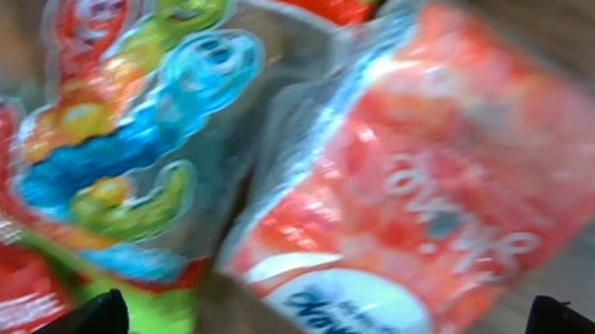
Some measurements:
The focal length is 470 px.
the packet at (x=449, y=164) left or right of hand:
right
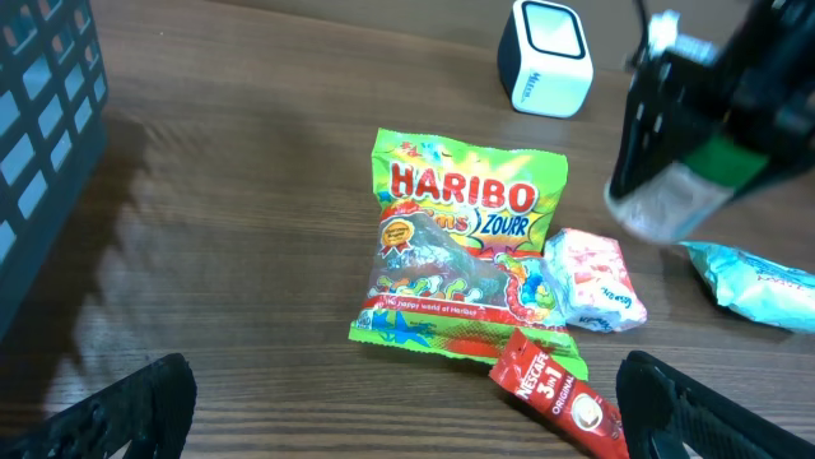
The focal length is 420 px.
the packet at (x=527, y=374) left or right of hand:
right
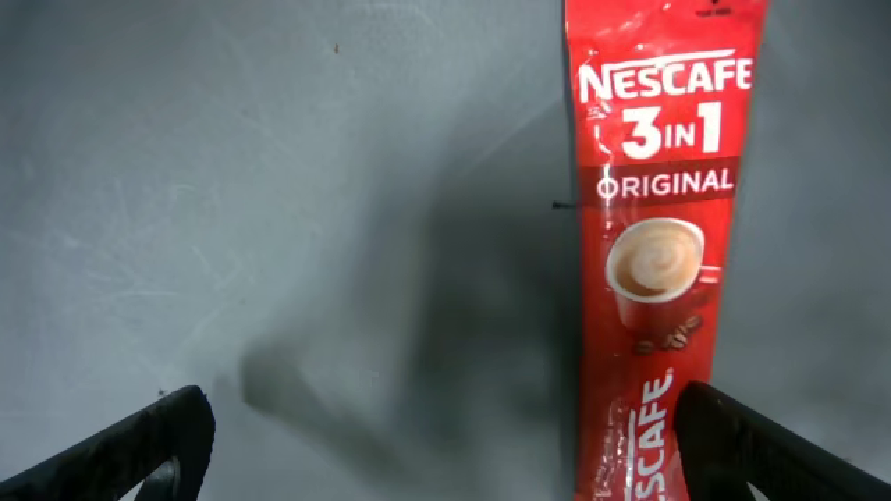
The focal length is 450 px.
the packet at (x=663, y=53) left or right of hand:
right
